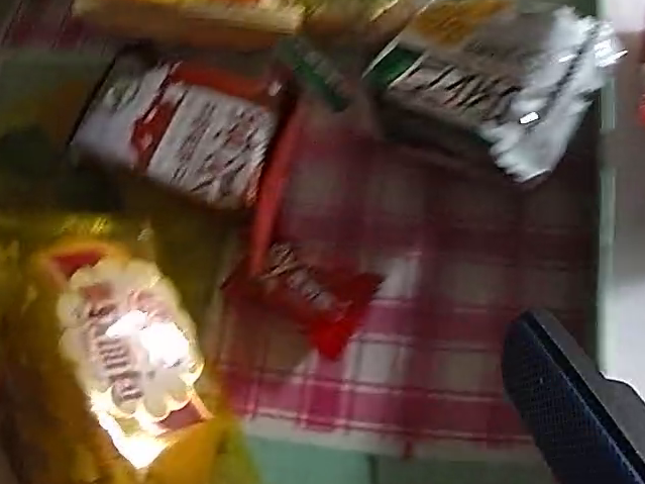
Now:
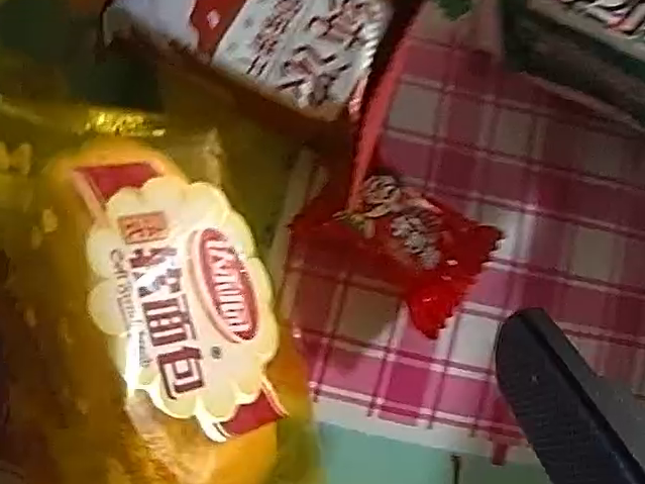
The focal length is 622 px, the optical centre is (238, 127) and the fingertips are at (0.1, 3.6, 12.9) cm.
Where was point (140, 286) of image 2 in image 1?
[95, 330]
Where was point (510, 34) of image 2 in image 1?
[383, 118]
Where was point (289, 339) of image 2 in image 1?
[216, 368]
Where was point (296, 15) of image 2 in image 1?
[205, 131]
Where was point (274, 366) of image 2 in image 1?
[204, 387]
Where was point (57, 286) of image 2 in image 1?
[38, 335]
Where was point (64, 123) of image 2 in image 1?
[42, 226]
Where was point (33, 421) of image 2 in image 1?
[32, 439]
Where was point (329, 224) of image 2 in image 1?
[246, 284]
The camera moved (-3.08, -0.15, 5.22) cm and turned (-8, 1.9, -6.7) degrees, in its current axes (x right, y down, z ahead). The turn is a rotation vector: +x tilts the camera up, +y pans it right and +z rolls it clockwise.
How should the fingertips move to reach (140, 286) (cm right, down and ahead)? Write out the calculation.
Same point in image 1: (95, 330)
Lens distortion: too large to triangulate
Depth by eye ≈ 11.1 cm
Right of the camera = (x - centre x) * depth / focal length = (140 - 238) * 11.1 / 622 = -1.7 cm
Down from the camera = (y - centre y) * depth / focal length = (286 - 127) * 11.1 / 622 = 2.8 cm
Offset = (right, down, depth) - fingertips = (-1.7, 2.8, 11.1) - (0.1, 3.6, 12.9) = (-1.8, -0.8, -1.8) cm
If I closed now, would that point be between the fingertips? maybe
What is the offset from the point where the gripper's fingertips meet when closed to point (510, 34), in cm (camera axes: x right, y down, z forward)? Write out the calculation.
Same point in image 1: (383, 118)
Lens distortion: too large to triangulate
Depth by eye ≈ 15.1 cm
Right of the camera ≈ 7.1 cm
Down from the camera ≈ -2.4 cm
Offset = (right, down, depth) - fingertips = (7.1, -2.4, 15.1) - (0.1, 3.6, 12.9) = (7.0, -6.0, 2.2) cm
If I closed now, would that point be between the fingertips? no
